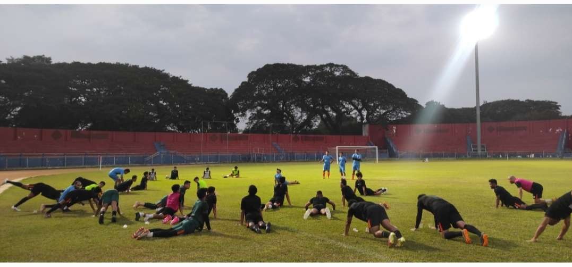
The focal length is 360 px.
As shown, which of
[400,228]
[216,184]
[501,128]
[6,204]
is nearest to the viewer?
[400,228]

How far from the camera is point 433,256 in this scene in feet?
22.8

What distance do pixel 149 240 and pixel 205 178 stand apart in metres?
18.3

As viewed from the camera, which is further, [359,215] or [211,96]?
[211,96]

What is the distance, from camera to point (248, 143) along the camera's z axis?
220 ft

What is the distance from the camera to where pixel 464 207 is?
12.2 meters

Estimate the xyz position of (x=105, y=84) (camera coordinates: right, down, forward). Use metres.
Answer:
(-31.52, -8.58, 63.70)

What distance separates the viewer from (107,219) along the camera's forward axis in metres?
11.0

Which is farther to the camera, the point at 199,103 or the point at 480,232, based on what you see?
the point at 199,103

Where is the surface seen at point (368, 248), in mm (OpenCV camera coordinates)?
(1709, 2385, 7588)

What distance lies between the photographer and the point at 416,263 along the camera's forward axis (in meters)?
6.48

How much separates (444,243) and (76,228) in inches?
360

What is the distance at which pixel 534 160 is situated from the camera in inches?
2175

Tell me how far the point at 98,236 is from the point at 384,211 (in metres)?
6.85

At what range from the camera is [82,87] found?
62076 millimetres

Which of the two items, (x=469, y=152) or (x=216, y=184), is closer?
(x=216, y=184)

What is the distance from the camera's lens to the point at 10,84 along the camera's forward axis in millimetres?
53678

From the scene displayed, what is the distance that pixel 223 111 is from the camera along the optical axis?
7821 cm

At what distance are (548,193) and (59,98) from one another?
209 ft

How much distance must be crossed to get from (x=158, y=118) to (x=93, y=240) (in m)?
64.8

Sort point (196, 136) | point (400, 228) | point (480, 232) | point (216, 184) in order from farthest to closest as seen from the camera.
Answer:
point (196, 136) > point (216, 184) > point (400, 228) > point (480, 232)

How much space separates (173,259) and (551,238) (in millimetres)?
8184

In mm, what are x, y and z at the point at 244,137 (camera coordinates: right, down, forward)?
(-7781, 746, 67885)
